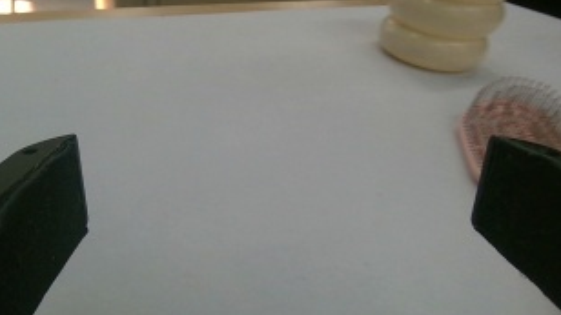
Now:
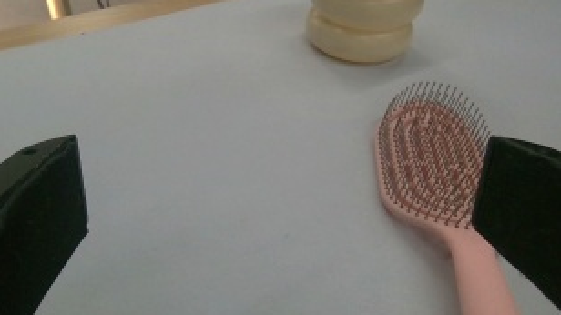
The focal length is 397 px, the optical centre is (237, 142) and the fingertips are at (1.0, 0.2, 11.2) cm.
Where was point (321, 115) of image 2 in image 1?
[401, 106]
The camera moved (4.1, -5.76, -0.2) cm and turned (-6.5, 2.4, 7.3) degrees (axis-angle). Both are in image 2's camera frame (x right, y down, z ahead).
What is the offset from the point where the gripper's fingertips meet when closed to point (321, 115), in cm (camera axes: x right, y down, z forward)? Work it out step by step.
Match in image 1: (401, 106)
Lens distortion: small
Corrected for the turn = (401, 106) rotated by (6.5, -2.4, -7.3) degrees = (376, 41)
Disparity in y = 41 - 115 = -74 px
Pixels from centre = 41 - 142 = -101 px
Depth = (focal length * move down - pixels from centre * move ahead) / disparity = (397 * (-5.76) - (-101) * (-0.2)) / (-74) = (-2286.72 - 20.2) / (-74) = -2306.92 / (-74) = 31.2 cm
Right of the camera = (x - centre x) * depth / focal length = (321 - 237) * 31.2 / 397 = 6.6 cm
Down from the camera = (y - centre y) * depth / focal length = (115 - 142) * 31.2 / 397 = -2.1 cm
From the fingertips = (right, down, depth) - fingertips = (6.6, -2.1, 31.2) - (1.0, 0.2, 11.2) = (5.6, -2.3, 20.0) cm
Would the fingertips close on that exact spot? no
